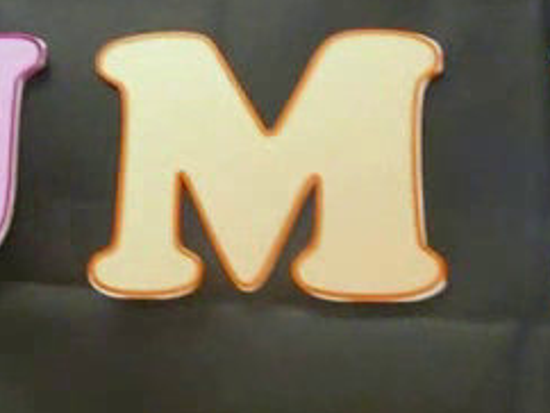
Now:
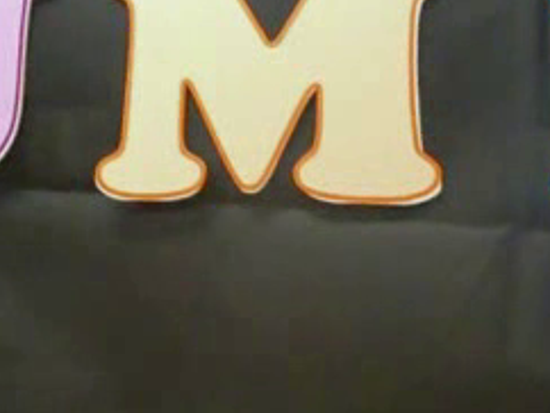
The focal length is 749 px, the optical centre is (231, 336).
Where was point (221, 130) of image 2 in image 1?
[217, 224]
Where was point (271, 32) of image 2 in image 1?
[268, 120]
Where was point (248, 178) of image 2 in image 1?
[246, 275]
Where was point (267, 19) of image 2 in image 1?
[263, 106]
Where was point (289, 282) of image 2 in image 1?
[289, 379]
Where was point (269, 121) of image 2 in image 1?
[267, 215]
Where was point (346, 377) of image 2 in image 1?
out of view
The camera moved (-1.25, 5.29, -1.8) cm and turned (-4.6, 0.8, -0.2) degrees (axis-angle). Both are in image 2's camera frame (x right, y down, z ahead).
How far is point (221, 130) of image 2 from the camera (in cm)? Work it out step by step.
Match in image 1: (217, 224)
Lens distortion: too large to triangulate
Estimated depth ~ 74.2 cm
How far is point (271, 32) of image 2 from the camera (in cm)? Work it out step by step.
Match in image 1: (268, 120)
Lens distortion: too large to triangulate
Estimated depth ~ 71.6 cm
